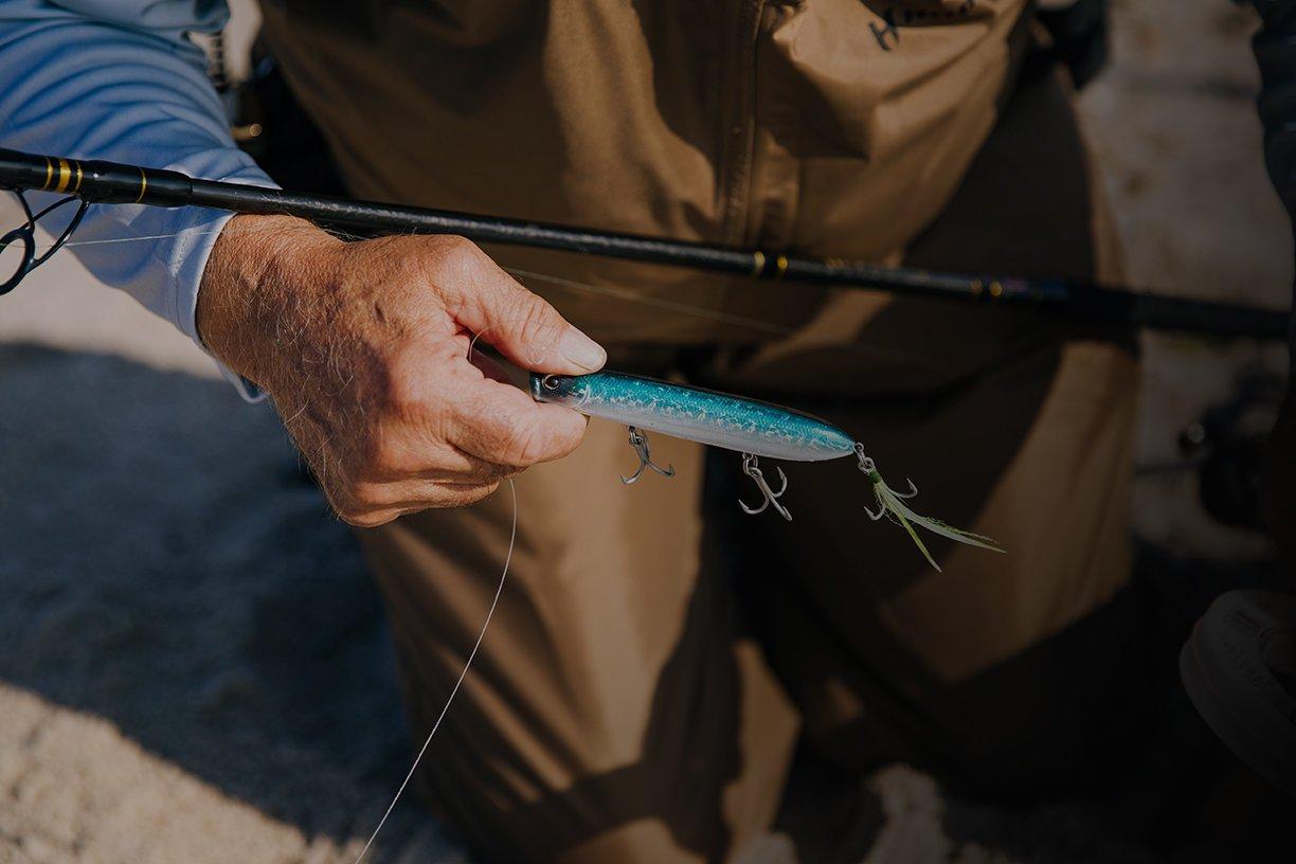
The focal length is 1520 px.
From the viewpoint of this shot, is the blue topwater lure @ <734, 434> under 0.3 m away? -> no
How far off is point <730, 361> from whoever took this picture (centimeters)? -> 82.4 cm
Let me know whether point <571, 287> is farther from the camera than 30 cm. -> yes
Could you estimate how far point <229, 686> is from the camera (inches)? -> 32.9 in
